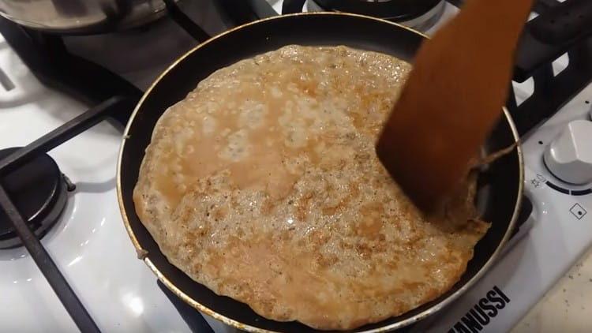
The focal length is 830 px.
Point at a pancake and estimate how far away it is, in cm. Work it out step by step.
Location: (297, 191)
Edges: (165, 115), (455, 279)
Apparent size = sqrt((455 - 165)^2 + (279 - 115)^2) = 333 px
True size: about 20.0 cm
Distance from the camera = focal length * true size / apparent size = 830 * 20.0 / 333 = 49.8 cm
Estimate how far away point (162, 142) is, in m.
0.520
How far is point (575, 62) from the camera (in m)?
0.556
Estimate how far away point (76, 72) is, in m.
0.568
